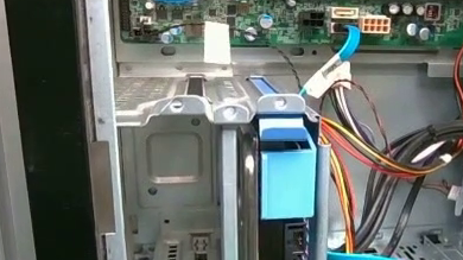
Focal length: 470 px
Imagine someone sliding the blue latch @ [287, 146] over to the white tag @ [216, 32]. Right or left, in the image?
left
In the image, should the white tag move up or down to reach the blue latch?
down
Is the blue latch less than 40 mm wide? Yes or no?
yes
